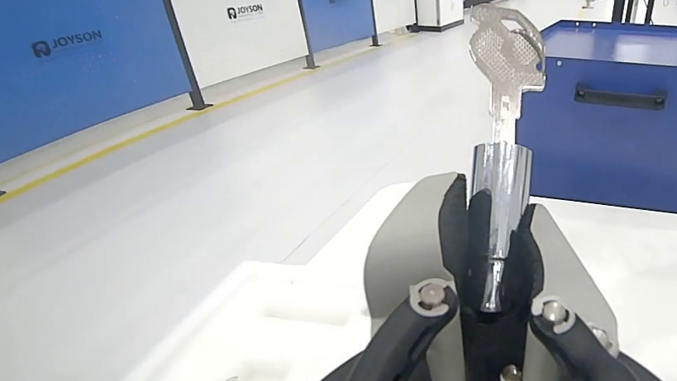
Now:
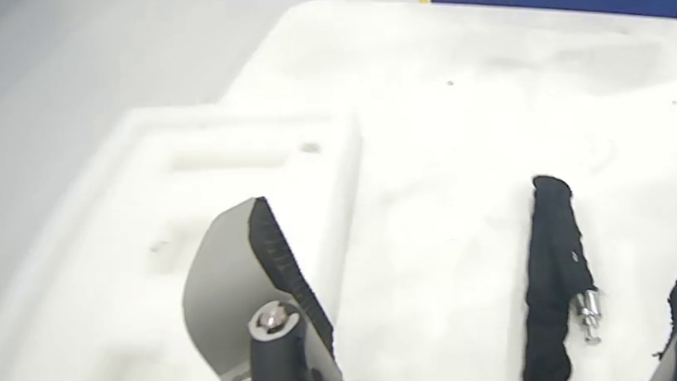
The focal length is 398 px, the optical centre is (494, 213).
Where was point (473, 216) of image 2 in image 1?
out of view
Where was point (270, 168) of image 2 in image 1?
[335, 325]
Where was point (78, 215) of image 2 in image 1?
[180, 341]
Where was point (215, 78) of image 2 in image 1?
[318, 219]
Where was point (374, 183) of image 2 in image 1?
hidden
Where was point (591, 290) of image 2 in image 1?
out of view
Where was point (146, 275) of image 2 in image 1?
out of view
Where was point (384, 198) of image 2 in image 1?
hidden
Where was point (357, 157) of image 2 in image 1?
hidden
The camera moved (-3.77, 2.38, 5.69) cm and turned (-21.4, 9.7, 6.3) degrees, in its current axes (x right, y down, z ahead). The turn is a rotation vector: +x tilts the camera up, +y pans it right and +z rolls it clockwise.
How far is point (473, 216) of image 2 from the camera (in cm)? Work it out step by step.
Same point in image 1: out of view, so can't triangulate
Depth ≈ 32.9 cm
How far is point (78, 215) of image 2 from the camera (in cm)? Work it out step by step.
Same point in image 1: (180, 341)
Lens distortion: too large to triangulate
Depth ≈ 26.8 cm
